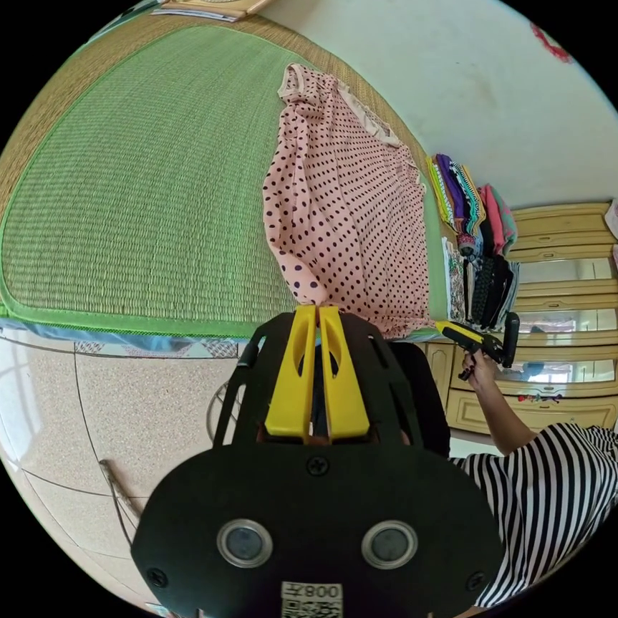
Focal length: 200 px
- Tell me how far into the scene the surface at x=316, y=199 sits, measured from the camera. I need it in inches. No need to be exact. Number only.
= 11
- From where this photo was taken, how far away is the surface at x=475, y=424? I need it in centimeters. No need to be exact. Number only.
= 117
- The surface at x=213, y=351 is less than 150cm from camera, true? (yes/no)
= yes
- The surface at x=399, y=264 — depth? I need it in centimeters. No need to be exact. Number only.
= 42
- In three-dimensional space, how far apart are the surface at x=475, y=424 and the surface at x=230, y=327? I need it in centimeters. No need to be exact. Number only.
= 200
